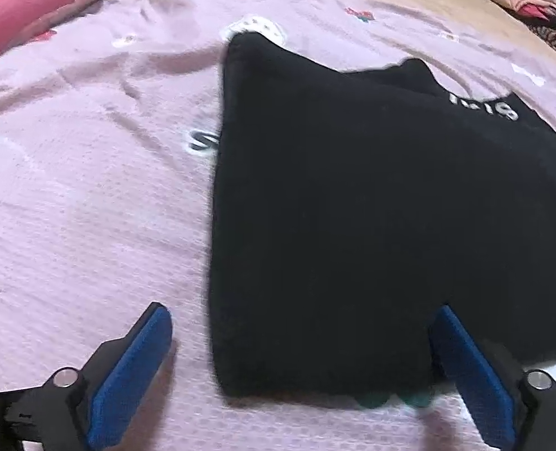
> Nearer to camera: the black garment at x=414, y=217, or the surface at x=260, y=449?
The surface at x=260, y=449 is the nearer one.
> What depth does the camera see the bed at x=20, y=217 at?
It's 15.2 cm away.
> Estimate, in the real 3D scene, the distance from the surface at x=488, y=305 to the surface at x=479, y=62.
Around 42.0 cm, point to point.
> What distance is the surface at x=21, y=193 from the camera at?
The depth is 16.2 cm.
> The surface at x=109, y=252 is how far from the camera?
Around 14.7 cm.
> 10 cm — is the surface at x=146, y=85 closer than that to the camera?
no
